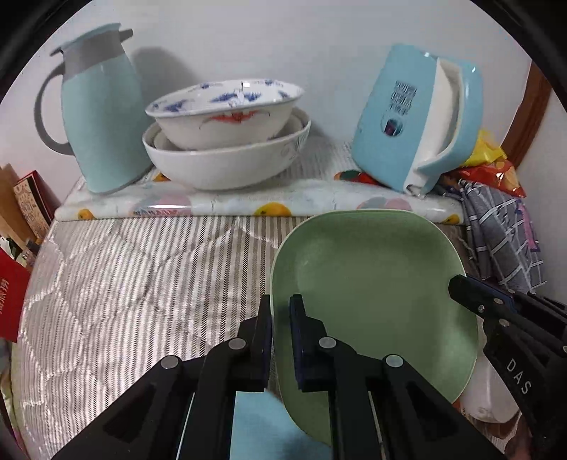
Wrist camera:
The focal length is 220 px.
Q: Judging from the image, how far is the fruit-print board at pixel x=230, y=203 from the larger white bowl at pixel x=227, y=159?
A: They're about 0.055 meters apart.
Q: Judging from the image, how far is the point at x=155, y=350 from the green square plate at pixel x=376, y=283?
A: They're about 0.184 meters apart.
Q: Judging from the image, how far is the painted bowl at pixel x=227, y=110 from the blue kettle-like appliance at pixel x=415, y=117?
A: They're about 0.202 meters apart.
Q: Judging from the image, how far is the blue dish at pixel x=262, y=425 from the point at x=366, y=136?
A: They're about 0.322 meters apart.
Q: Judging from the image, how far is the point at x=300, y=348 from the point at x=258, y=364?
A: They're about 0.018 meters apart.
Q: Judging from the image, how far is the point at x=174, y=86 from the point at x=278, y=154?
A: They're about 0.244 meters apart.
